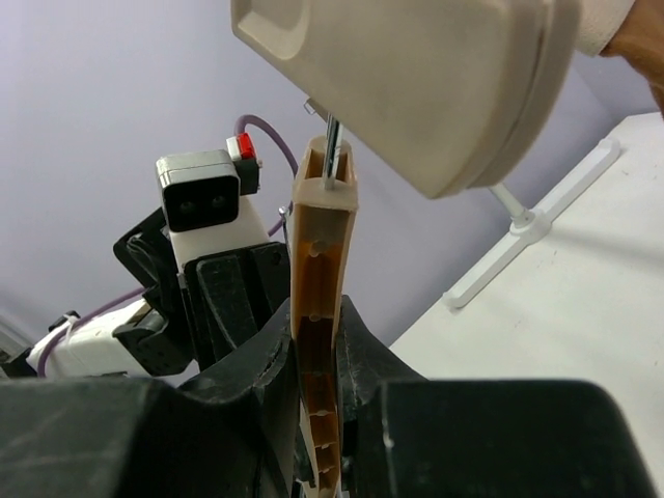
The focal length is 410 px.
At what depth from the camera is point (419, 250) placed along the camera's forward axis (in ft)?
2.509

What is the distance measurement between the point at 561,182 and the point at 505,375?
1.248ft

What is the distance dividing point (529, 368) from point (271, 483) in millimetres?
467

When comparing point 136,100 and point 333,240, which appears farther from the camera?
point 136,100

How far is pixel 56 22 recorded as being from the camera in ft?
2.036

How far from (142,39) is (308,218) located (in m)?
0.704

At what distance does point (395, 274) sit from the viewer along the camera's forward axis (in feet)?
2.528

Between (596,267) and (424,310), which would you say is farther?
(424,310)

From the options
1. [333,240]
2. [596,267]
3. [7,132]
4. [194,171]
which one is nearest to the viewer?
[333,240]

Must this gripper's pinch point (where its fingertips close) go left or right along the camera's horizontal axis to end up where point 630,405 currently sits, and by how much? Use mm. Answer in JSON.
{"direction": "right", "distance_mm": 263}

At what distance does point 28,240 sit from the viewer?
68.7 centimetres

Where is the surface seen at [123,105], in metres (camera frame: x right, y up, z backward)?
(-0.339, 0.237, -0.656)

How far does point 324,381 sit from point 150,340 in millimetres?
268

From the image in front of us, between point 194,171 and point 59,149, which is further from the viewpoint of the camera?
point 59,149

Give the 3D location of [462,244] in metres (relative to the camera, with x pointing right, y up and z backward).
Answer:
(0.240, 0.014, -0.770)

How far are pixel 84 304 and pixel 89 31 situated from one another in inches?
17.61

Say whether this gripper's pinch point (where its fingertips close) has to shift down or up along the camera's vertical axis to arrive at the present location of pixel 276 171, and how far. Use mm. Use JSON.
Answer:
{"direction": "up", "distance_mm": 158}

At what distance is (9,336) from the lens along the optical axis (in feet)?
2.281

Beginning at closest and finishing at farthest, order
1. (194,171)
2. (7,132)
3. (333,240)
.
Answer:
(333,240) → (194,171) → (7,132)

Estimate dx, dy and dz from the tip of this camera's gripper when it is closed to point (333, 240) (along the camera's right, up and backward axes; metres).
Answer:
(0.005, 0.022, 0.057)

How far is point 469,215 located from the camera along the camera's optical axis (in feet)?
2.491

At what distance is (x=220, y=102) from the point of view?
26.36 inches

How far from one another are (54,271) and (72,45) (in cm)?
37.1

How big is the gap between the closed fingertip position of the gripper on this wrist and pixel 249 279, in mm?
92

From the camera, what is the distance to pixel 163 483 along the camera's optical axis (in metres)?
0.037

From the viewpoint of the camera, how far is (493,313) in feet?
1.949

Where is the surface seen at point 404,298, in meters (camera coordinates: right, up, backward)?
(0.133, -0.088, -0.782)
